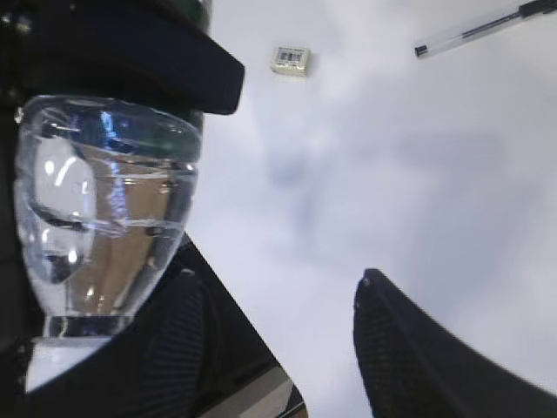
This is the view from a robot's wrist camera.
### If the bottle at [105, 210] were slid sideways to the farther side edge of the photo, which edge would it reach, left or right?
Right.

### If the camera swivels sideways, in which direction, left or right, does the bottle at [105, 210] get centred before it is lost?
Left.

